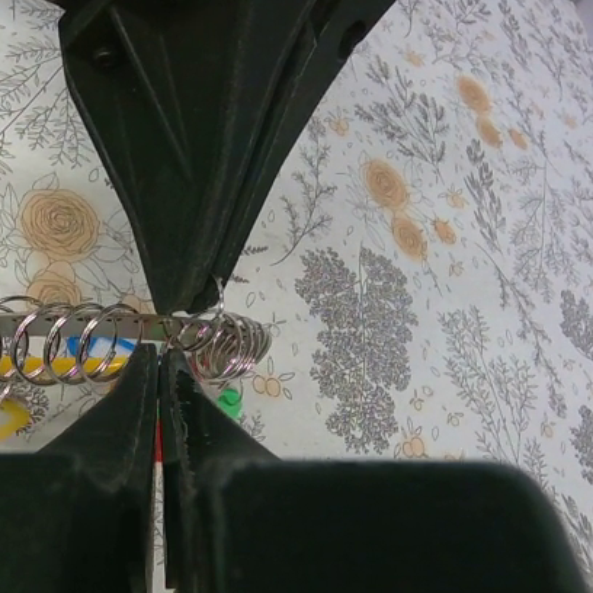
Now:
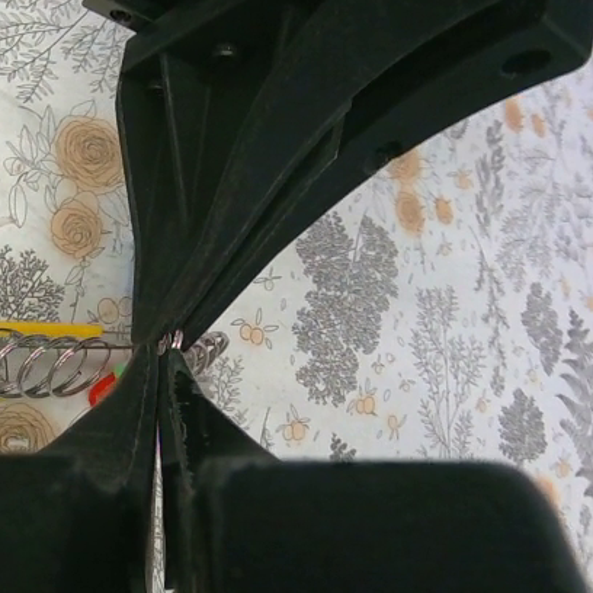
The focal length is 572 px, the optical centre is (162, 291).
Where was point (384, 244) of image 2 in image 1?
[390, 273]
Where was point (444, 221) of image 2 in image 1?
[447, 241]
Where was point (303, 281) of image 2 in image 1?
[311, 322]
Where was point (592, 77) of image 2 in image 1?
[557, 89]
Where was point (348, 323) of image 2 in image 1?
[371, 360]
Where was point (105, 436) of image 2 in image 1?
on the gripper
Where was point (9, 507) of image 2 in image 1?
on the gripper
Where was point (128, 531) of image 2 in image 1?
on the gripper
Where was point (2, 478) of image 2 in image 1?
on the gripper
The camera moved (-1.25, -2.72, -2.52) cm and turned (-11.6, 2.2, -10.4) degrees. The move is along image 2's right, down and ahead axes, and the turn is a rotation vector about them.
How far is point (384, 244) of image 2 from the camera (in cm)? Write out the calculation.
In image 1: (390, 273)
Lens distortion: small
Corrected for the turn = (390, 273) rotated by (11.6, -2.2, 10.4) degrees = (379, 197)
Parallax in y = 197 - 244 = -47 px
Pixels from centre = 197 - 291 = -94 px
Depth = (focal length * move down - pixels from centre * move ahead) / parallax = (572 * (-2.72) - (-94) * (-2.52)) / (-47) = (-1555.84 - 236.88) / (-47) = -1792.72 / (-47) = 38.1 cm
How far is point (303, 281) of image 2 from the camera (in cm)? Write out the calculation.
In image 1: (311, 322)
Lens distortion: small
Corrected for the turn = (311, 322) rotated by (11.6, -2.2, 10.4) degrees = (291, 231)
Parallax in y = 231 - 281 = -50 px
Pixels from centre = 231 - 291 = -60 px
Depth = (focal length * move down - pixels from centre * move ahead) / parallax = (572 * (-2.72) - (-60) * (-2.52)) / (-50) = (-1555.84 - 151.2) / (-50) = -1707.04 / (-50) = 34.1 cm
